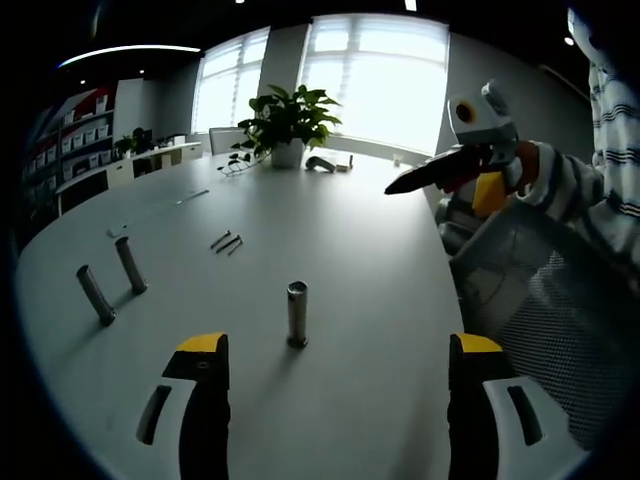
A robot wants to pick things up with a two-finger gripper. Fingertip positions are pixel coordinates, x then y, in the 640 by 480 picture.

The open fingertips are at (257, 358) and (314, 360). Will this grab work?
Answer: No

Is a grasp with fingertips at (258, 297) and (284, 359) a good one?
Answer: No

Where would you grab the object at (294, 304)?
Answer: [[272, 315], [320, 317]]

